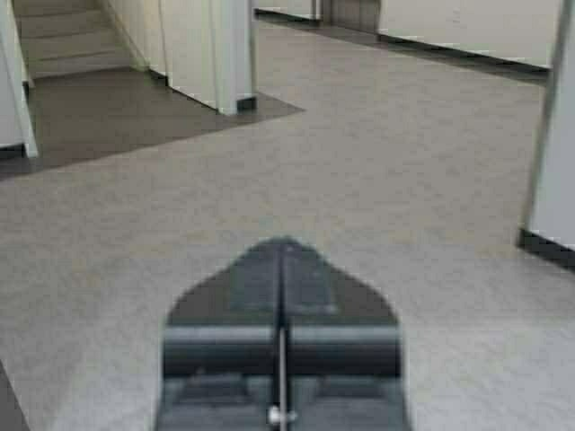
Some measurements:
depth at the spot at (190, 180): 3.084 m
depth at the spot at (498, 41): 5.281 m
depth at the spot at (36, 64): 4.868 m
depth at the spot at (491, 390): 1.746 m
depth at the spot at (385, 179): 3.101 m
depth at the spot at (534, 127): 3.739 m
